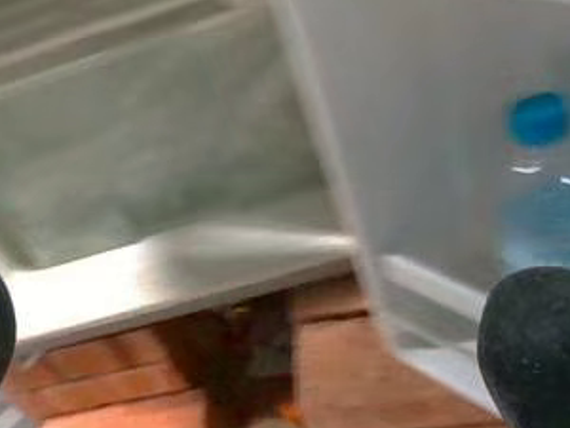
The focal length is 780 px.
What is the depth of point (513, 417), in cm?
9.4
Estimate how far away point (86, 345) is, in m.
0.783
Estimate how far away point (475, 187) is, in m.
0.448
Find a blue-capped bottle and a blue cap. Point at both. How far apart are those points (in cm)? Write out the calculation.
Blue-capped bottle: at (567, 212), depth ≈ 39.9 cm
Blue cap: at (542, 118), depth ≈ 38.2 cm
Difference across the image ≈ 4.9 cm
Depth difference = 39.9 - 38.2 = 1.7 cm
Distance = sqrt(difference across the image^2 + depth difference^2) = sqrt(4.9^2 + 1.7^2) = 5.2 cm
